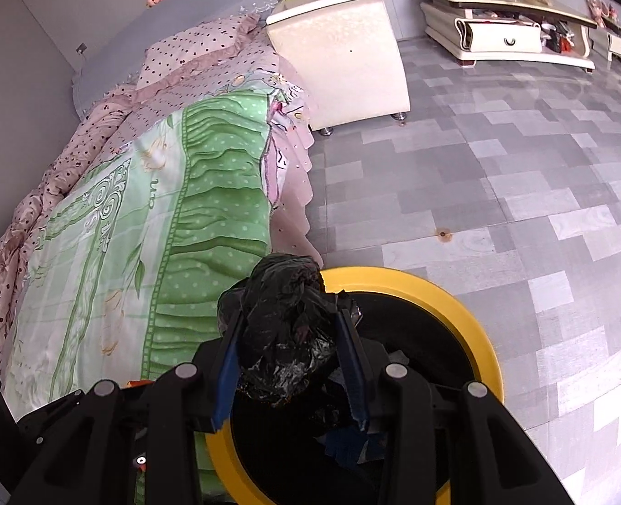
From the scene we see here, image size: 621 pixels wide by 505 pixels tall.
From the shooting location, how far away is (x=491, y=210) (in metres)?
0.764

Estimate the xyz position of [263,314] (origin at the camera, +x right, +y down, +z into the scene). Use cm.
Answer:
(-1.8, 2.4, 10.4)

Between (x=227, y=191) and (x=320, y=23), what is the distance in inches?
33.55

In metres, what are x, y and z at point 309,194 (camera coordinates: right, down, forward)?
(-0.003, -0.169, 0.810)

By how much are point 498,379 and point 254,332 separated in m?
0.205

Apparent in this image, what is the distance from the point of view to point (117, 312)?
326mm

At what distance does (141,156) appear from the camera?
1.691 ft

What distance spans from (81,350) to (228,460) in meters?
0.332

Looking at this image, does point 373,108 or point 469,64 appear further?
point 469,64

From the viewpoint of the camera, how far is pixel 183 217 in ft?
1.227

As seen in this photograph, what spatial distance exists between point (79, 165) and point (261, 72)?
1.143 metres

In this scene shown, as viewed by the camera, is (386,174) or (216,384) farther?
(386,174)

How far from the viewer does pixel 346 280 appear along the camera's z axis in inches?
10.58

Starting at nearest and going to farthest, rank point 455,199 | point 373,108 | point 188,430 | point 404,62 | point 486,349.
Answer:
point 188,430 < point 486,349 < point 455,199 < point 373,108 < point 404,62

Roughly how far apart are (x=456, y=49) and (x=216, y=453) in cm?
195.6

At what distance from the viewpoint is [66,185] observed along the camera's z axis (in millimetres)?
1011

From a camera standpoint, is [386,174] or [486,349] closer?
[486,349]

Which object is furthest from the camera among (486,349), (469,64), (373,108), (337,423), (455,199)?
(469,64)

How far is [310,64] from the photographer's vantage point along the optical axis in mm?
903

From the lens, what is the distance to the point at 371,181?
3.224ft

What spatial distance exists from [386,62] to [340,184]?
21.05 inches

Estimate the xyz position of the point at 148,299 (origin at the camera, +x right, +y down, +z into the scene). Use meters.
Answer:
(-0.208, 0.063, 0.316)

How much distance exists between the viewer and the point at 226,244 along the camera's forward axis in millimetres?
335
